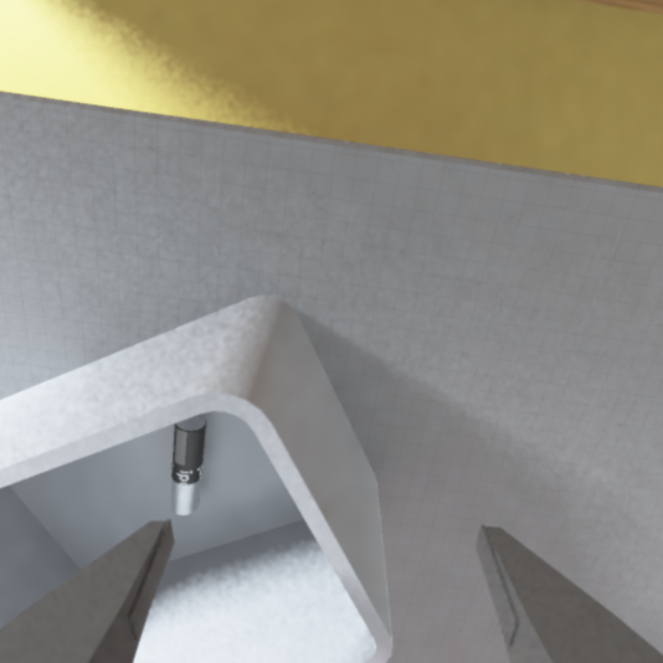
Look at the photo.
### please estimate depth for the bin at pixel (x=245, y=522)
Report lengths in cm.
Approximately 24.8 centimeters.

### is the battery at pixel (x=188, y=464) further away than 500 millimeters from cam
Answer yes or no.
No.

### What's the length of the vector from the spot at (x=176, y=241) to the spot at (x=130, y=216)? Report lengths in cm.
Approximately 2.0 centimeters.

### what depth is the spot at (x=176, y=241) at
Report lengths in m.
Approximately 0.193 meters.

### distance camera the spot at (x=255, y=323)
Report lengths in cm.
Approximately 17.2 centimeters.

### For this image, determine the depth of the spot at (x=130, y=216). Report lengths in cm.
Approximately 19.0 centimeters.

